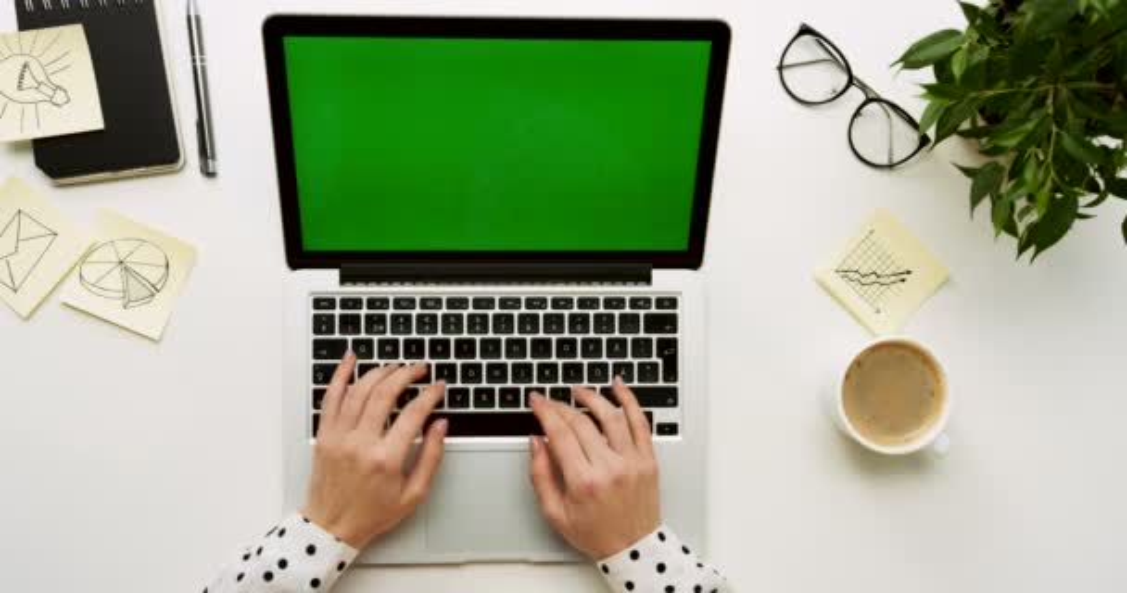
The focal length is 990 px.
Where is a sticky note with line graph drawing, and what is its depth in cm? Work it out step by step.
Pixel: (883, 275)
Opposite edges: (822, 286), (942, 264)
Size in pixels = √((942 - 822)² + (286 - 264)²) = 122 px
Actual size ≈ 9.4 cm
Depth = focal length × actual size / size in pixels = 990 × 9.4 / 122 = 76.3 cm
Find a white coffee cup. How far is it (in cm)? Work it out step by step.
Pixel: (914, 445)
Opposite edges: (836, 380), (946, 428)
Size in pixels = √((946 - 836)² + (428 - 380)²) = 120 px
Actual size ≈ 8.7 cm
Depth = focal length × actual size / size in pixels = 990 × 8.7 / 120 = 71.8 cm
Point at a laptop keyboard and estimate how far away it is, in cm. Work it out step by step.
Pixel: (508, 353)
Opposite edges: (312, 345), (679, 360)
Size in pixels = √((679 - 312)² + (360 - 345)²) = 367 px
Actual size ≈ 26.8 cm
Depth = focal length × actual size / size in pixels = 990 × 26.8 / 367 = 72.3 cm
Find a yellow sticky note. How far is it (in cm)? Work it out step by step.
Pixel: (130, 275)
Opposite edges: (63, 291), (195, 260)
Size in pixels = √((195 - 63)² + (291 - 260)²) = 136 px
Actual size ≈ 10.0 cm
Depth = focal length × actual size / size in pixels = 990 × 10.0 / 136 = 72.8 cm
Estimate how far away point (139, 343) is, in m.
0.73
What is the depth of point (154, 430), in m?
0.73
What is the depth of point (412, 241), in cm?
72.4
